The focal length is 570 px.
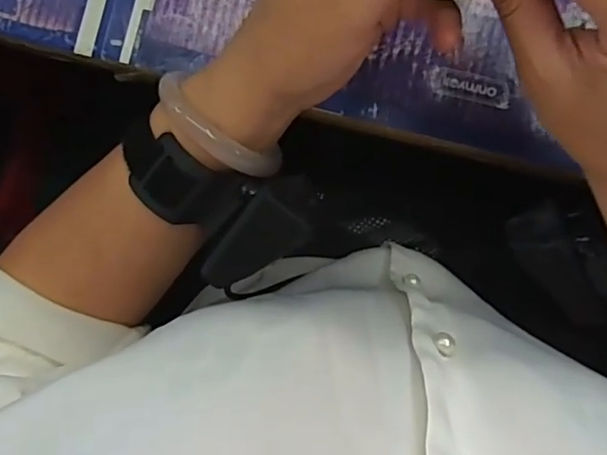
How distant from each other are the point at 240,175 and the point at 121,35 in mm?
162

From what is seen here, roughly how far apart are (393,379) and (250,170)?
107 mm

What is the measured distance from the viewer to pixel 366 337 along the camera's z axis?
0.827ft

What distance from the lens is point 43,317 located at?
305mm

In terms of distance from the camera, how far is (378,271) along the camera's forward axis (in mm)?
345

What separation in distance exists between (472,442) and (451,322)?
6.3 centimetres

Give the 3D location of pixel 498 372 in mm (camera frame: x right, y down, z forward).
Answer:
(76, 54, 239)

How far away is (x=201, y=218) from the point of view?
27.6 centimetres

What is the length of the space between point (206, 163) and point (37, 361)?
130mm

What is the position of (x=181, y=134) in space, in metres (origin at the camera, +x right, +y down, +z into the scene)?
(-0.056, -0.043, 0.251)

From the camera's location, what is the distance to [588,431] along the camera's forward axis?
222mm

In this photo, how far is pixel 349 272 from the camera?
346 mm

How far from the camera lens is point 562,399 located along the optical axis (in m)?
0.230

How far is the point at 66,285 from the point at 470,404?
19.1cm

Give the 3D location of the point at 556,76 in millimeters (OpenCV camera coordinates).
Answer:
(94, -58, 213)

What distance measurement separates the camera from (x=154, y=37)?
1.155 feet

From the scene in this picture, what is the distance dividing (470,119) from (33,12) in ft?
0.956

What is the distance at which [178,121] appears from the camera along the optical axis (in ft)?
0.823
